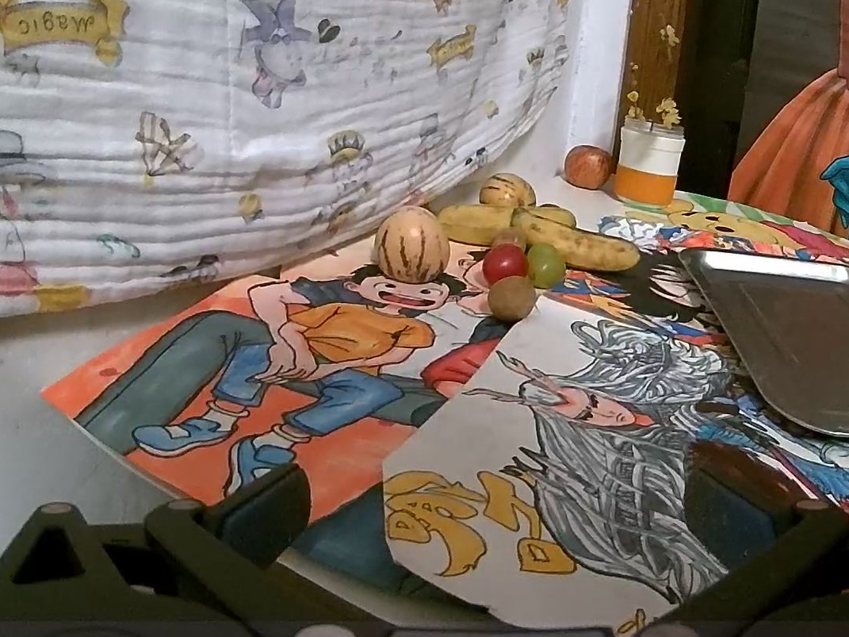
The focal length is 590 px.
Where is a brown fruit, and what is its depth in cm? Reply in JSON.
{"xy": [511, 297], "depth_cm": 33.6}
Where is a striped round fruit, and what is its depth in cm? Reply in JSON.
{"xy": [410, 247], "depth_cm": 36.5}
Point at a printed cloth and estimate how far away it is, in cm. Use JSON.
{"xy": [172, 32], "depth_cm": 20.6}
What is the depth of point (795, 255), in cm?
52.4
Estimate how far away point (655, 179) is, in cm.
69.2
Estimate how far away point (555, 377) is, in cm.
28.3
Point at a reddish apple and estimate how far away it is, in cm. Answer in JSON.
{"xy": [506, 259], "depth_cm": 38.4}
